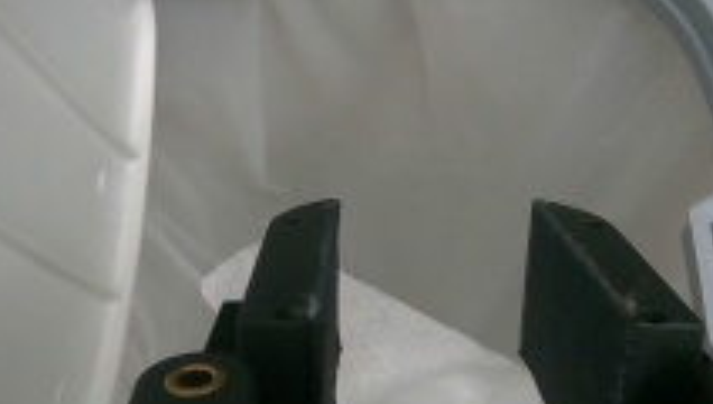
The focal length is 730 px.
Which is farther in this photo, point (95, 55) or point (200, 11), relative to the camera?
point (200, 11)

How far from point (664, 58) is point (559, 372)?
0.327ft

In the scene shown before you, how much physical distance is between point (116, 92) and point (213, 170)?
0.071 m

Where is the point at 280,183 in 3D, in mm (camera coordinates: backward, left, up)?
(-245, 25, 6)

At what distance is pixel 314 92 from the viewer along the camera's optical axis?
0.711 feet

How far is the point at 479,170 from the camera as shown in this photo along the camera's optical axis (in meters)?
0.221

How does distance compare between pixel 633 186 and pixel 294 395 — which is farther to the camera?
pixel 633 186

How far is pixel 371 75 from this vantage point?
0.210 metres

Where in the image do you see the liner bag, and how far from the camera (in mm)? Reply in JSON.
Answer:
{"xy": [448, 95], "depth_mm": 207}

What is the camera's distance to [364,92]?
8.49 inches

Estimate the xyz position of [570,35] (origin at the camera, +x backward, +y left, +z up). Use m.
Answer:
(-0.179, -0.053, 0.041)

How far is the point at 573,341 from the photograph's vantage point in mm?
88

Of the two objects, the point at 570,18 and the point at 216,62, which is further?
the point at 216,62

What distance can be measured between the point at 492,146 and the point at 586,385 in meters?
0.134

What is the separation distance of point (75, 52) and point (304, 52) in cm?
7.2

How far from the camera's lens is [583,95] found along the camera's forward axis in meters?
0.185

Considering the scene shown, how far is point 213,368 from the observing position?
0.071 meters

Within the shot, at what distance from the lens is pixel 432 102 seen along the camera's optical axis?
0.212 meters
